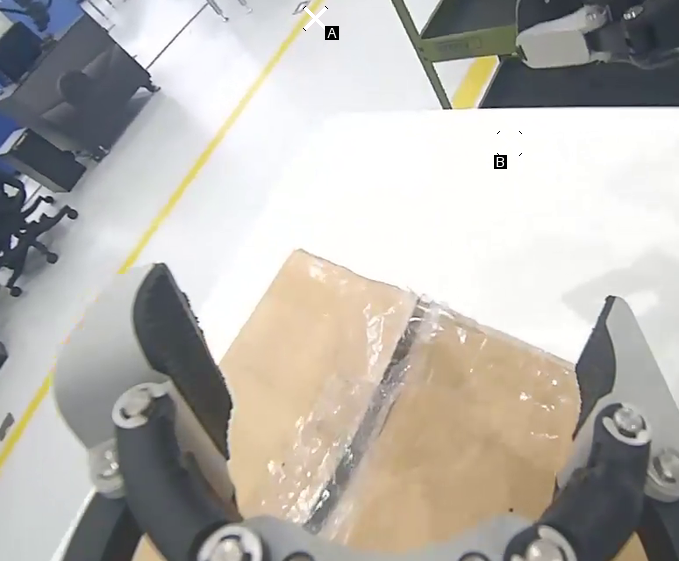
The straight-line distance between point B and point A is two thousand five hundred thirty-one millimetres.
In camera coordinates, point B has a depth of four hundred thirty-nine millimetres.
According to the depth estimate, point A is two thousand five hundred three millimetres from the camera.
